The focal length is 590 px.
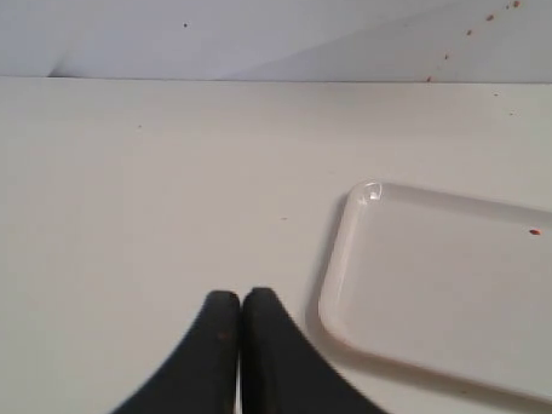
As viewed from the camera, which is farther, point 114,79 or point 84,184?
point 114,79

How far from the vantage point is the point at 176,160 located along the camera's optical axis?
1.724ft

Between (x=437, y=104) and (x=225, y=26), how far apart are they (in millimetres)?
242

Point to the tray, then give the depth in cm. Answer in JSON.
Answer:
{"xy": [433, 285], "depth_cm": 40.8}

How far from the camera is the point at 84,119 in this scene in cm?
58.3

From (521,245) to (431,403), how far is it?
17.1 cm

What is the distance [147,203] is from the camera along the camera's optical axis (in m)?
0.469

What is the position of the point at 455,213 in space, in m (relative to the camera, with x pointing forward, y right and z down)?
(0.478, 0.140, 0.005)

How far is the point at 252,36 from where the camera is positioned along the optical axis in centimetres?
64.5

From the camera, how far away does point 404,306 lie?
1.275 feet

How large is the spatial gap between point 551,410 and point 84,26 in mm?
552

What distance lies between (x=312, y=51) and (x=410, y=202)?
254 millimetres

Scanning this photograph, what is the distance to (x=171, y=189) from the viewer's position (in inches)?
19.17

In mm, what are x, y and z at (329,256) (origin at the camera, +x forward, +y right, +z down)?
(427, 38, 35)

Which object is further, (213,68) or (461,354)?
(213,68)

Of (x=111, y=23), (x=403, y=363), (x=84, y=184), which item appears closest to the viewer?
(x=403, y=363)

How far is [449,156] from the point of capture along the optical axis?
0.558 metres

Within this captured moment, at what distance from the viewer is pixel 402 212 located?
475mm
